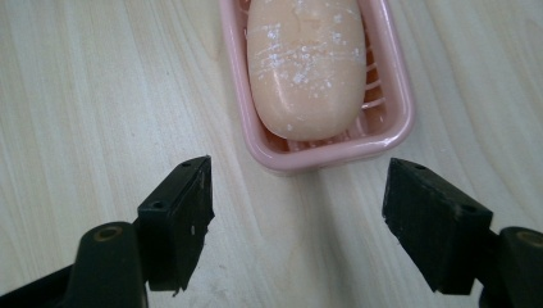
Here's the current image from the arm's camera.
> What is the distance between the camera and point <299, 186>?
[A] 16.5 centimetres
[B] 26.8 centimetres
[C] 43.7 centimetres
A
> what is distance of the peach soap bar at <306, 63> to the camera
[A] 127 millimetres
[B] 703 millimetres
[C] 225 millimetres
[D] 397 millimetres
A
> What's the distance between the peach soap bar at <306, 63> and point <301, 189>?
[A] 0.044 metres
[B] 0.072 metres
B
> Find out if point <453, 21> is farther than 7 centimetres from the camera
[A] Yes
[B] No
A
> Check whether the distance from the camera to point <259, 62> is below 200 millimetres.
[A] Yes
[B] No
A
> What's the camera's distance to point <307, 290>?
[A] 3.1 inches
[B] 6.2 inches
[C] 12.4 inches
B
